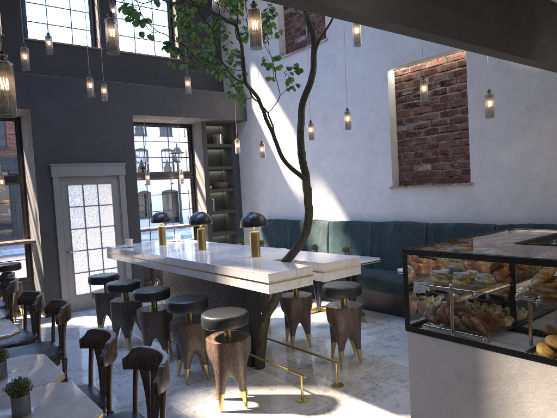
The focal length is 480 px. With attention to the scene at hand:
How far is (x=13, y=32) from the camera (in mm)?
7394

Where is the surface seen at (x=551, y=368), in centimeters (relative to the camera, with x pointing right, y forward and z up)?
(116, 205, -66)

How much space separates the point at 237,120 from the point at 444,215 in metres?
4.52

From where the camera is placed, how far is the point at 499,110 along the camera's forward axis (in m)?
5.37

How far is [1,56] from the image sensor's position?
197cm

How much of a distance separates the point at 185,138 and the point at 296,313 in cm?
529

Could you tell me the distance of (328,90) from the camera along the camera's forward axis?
292 inches

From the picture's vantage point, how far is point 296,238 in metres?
7.99

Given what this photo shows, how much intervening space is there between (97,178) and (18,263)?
64.9 inches

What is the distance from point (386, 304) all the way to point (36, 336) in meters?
3.98

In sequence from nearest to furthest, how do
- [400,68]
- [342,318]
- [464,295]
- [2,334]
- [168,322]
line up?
[464,295] → [2,334] → [342,318] → [168,322] → [400,68]

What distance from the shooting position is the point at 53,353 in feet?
12.1

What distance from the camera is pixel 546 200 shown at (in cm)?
505

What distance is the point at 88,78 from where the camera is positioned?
5.67m

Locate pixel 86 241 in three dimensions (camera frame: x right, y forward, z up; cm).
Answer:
(-292, 735, -43)

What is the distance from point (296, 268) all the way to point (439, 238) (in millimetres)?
2865

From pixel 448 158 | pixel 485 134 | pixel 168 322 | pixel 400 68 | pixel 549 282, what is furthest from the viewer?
pixel 400 68

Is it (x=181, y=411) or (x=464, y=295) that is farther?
(x=181, y=411)

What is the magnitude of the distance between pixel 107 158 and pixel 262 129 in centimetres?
278

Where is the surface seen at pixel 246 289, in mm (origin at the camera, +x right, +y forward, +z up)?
(-303, 4516, -713)

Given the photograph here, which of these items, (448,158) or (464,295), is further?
(448,158)

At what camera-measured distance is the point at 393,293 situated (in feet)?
19.2

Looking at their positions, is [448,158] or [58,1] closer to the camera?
[448,158]
